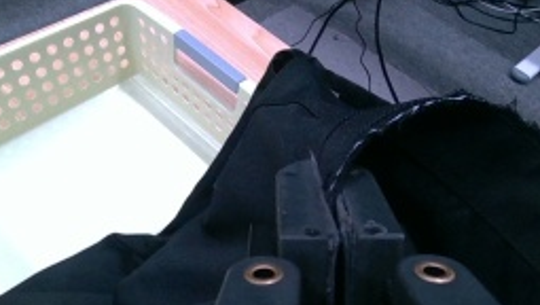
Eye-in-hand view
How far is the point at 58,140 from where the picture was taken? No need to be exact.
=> 41 cm
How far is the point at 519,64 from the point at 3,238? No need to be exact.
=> 167 cm
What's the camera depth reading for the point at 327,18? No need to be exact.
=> 169 cm
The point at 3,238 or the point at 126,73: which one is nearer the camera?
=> the point at 3,238
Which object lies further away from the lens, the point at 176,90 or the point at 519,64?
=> the point at 519,64
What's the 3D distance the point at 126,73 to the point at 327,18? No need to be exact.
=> 135 cm
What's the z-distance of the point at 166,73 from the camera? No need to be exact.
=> 43 cm
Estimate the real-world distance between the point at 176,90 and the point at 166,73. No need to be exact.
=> 2 cm
